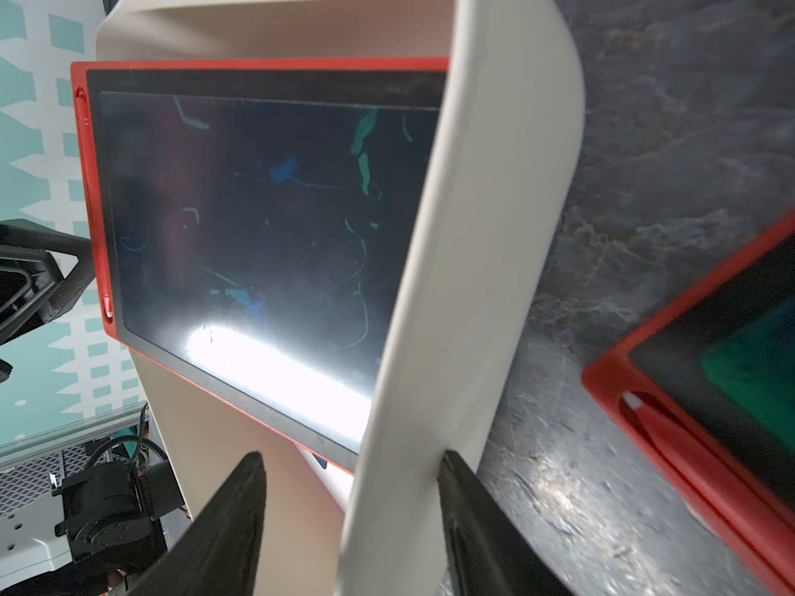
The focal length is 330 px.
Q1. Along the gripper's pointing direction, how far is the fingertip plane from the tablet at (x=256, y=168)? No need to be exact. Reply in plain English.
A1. Roughly 8 cm ahead of the tips.

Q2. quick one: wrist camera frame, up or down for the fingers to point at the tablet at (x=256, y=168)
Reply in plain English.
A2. It has to go up to point at the tablet at (x=256, y=168).

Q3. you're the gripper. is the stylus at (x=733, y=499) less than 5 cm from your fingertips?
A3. Nope

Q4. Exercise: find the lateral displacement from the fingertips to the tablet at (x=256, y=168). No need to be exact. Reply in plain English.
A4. Maybe 4 cm left.

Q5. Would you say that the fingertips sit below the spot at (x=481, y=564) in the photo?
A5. Nope.

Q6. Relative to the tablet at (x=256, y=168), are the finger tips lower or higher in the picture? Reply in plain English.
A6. In the picture, the finger tips appear lower than the tablet at (x=256, y=168).

